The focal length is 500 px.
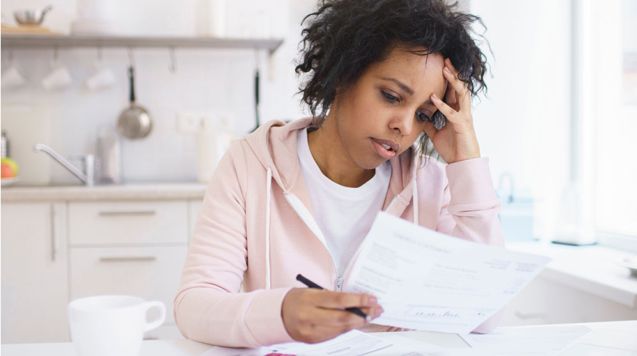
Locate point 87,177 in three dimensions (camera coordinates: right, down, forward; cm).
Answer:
(-109, 0, 236)

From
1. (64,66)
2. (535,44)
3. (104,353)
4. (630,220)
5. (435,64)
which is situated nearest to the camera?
(104,353)

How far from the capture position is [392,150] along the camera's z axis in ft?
3.15

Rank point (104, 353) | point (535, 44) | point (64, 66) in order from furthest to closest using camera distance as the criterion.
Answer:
1. point (64, 66)
2. point (535, 44)
3. point (104, 353)

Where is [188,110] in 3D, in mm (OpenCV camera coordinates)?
(-673, -350, 2596)

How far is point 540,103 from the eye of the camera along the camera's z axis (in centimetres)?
211

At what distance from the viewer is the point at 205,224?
913 mm

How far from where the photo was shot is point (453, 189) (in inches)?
38.4

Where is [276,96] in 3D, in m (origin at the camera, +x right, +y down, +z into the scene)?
(-0.23, -0.44, 2.67)

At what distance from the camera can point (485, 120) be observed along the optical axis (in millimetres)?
2115

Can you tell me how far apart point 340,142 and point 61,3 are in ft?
7.06

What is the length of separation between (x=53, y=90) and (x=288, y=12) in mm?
1266

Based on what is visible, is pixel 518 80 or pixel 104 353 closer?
pixel 104 353

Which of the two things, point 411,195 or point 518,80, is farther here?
point 518,80

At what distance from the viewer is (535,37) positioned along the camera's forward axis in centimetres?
210

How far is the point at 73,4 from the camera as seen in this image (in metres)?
2.55

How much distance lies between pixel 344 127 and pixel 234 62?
1761 millimetres

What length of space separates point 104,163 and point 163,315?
2.06 meters

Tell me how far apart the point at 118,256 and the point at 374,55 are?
5.02 feet

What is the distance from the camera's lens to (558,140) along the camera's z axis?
6.89ft

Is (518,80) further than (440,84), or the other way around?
(518,80)

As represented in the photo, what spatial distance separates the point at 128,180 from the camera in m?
2.58

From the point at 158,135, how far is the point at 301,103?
163 centimetres
